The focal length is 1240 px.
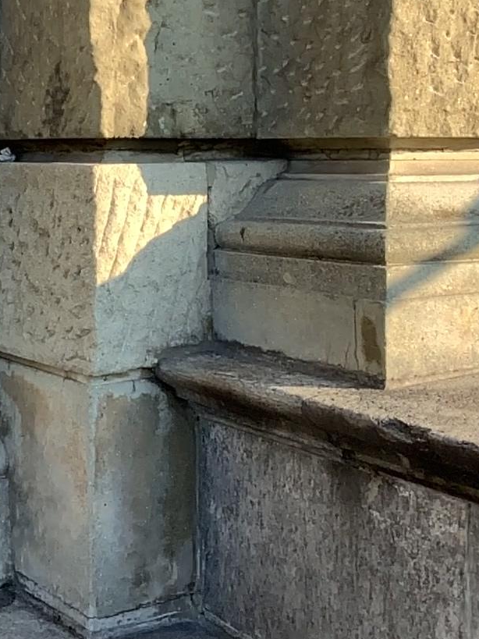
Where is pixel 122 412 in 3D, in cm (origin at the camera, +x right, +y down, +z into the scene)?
(-25, 20, 273)

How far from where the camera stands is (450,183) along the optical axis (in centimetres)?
258

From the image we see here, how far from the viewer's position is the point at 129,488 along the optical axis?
278 centimetres

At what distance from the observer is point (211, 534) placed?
2.82 metres

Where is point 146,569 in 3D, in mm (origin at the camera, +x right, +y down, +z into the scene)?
(-209, 554, 2839)

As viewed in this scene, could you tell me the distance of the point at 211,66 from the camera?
2755mm

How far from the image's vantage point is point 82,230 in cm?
265

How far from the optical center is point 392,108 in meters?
2.49

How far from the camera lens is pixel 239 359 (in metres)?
2.67

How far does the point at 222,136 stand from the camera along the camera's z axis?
2719 mm

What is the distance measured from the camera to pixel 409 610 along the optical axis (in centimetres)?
235
